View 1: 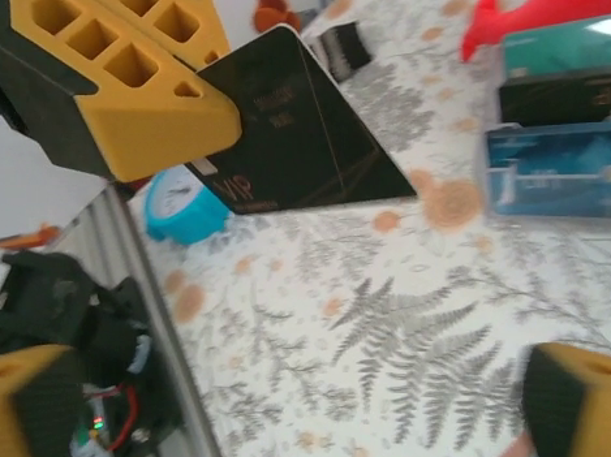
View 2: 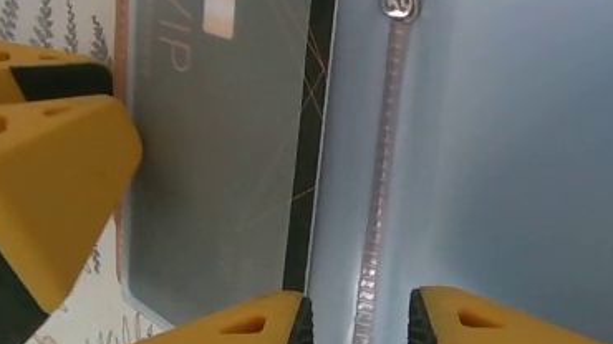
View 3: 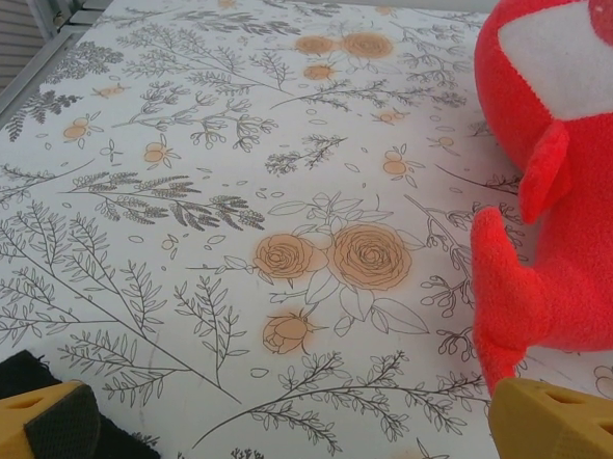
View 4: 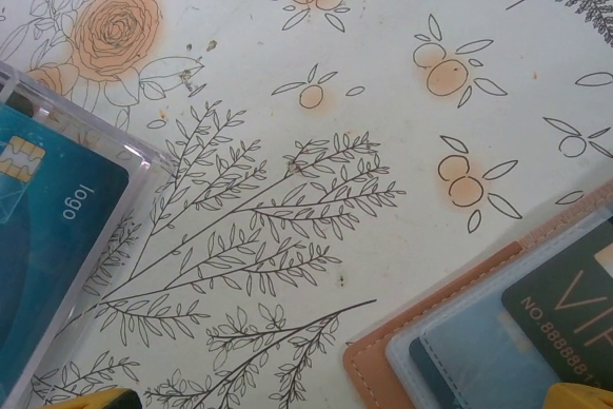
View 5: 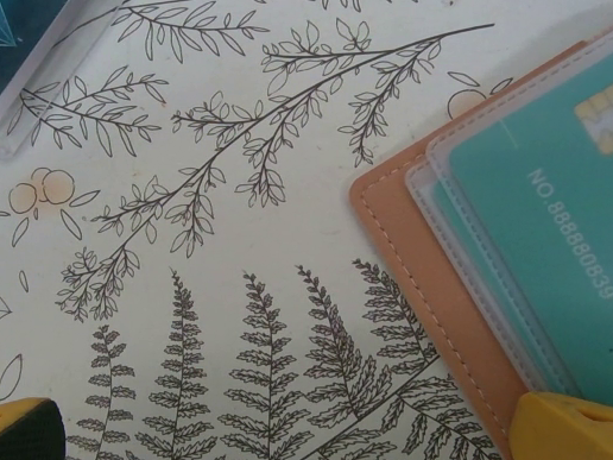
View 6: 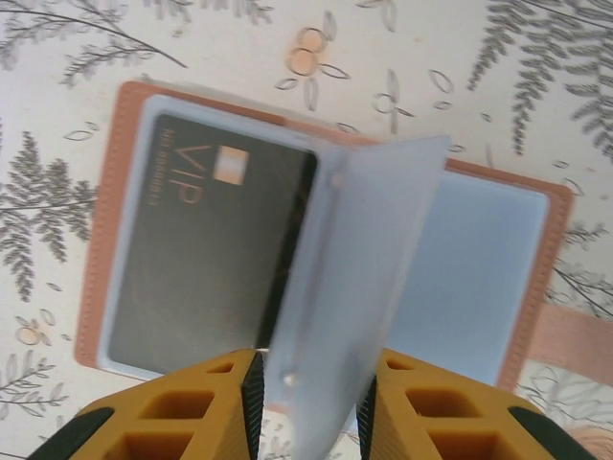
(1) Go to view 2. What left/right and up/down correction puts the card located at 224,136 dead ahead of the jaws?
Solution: 0.028 m to the left, 0.003 m up
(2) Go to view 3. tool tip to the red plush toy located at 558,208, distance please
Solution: Approx. 0.145 m
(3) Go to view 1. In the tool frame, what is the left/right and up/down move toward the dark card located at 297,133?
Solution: 0.001 m to the left, 0.025 m up
